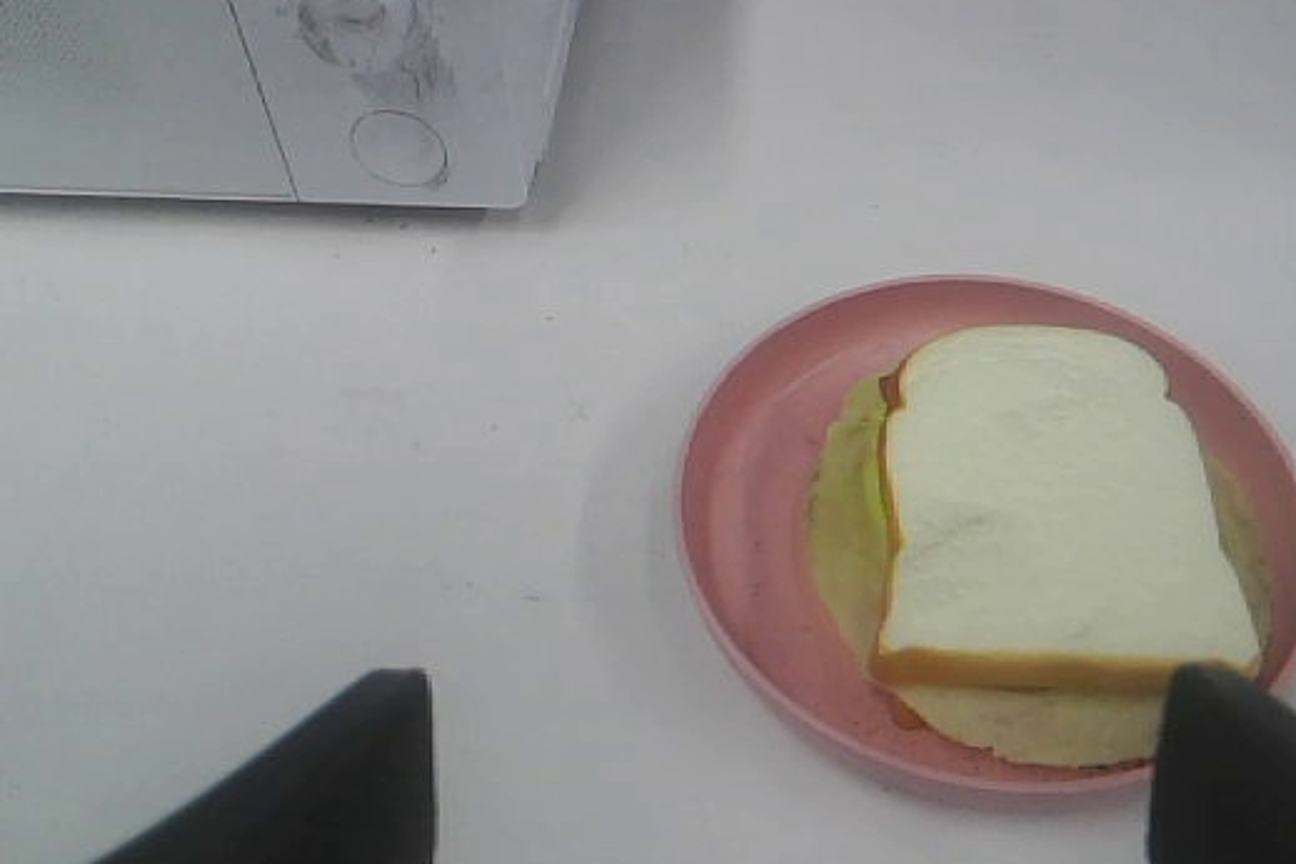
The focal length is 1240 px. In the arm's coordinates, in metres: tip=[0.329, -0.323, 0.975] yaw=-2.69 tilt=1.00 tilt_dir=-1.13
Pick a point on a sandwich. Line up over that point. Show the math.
Sandwich: pixel (1060, 518)
Going straight down, the gripper lands: below the image
Offset right in the image ≈ 0.089 m
Offset up in the image ≈ 0.154 m
Image right, in the arm's axes = (cos(yaw), sin(yaw)) = (cos(-2.69), sin(-2.69)) = (-0.900, -0.436)
Image up, in the arm's axes = (-sin(yaw), cos(yaw)) = (0.436, -0.900)
Move = offset right × image right + offset up × image up = 0.089 × (-0.900, -0.436) + 0.154 × (0.436, -0.900) = (-0.013, -0.177) m
Target = tip + move = (0.329, -0.323) + (-0.013, -0.177) = (0.316, -0.500) m
Length of the move = √((-0.013)² + (-0.177)²) = 0.177 m
Already lined up (within 0.02 m)? 0.177 ≥ 0.02, so no
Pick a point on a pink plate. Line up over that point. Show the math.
Pink plate: pixel (750, 508)
Going straight down, the gripper lands: below the image
Offset right in the image ≈ -0.004 m
Offset up in the image ≈ 0.187 m
Image right, in the arm's axes = (cos(yaw), sin(yaw)) = (cos(-2.69), sin(-2.69)) = (-0.900, -0.436)
Image up, in the arm's axes = (-sin(yaw), cos(yaw)) = (0.436, -0.900)
Move = offset right × image right + offset up × image up = -0.004 × (-0.900, -0.436) + 0.187 × (0.436, -0.900) = (0.085, -0.167) m
Target = tip + move = (0.329, -0.323) + (0.085, -0.167) = (0.414, -0.490) m
Length of the move = √(0.085² + (-0.167)²) = 0.187 m
Already lined up (within 0.02 m)? 0.187 ≥ 0.02, so no
